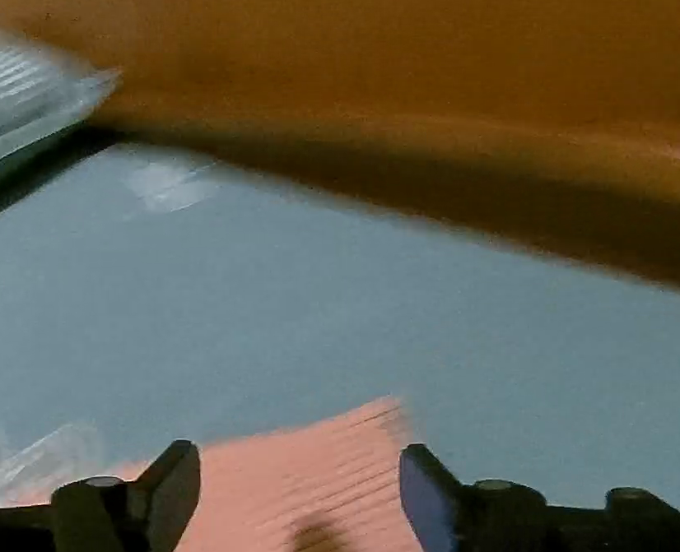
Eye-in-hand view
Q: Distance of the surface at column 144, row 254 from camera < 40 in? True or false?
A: True
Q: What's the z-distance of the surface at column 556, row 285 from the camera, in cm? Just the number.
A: 29.5
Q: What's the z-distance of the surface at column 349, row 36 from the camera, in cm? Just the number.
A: 36.2
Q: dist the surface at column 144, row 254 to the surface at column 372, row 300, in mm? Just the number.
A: 185
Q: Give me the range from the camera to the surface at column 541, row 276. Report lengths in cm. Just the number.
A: 30.4
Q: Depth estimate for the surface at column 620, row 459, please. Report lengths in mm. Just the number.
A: 200
